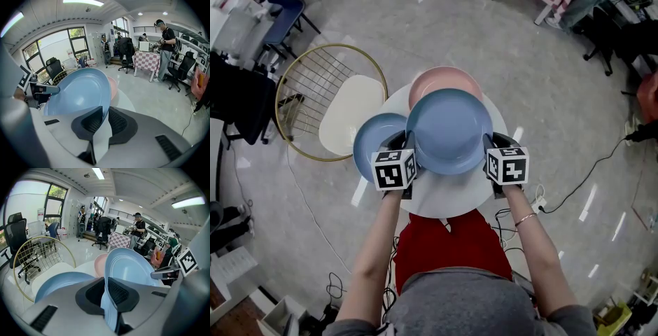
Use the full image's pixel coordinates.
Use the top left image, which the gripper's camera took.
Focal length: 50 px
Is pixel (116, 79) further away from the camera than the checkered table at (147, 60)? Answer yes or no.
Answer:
Yes
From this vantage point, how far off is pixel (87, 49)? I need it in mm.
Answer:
Approx. 2596 millimetres
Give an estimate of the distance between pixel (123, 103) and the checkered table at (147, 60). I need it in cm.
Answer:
Approx. 133.2 centimetres
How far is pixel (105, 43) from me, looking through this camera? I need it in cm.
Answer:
Approx. 187.7 centimetres
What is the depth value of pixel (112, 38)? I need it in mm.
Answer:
Approx. 2925 millimetres
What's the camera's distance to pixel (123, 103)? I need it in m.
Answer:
Approx. 0.197 metres
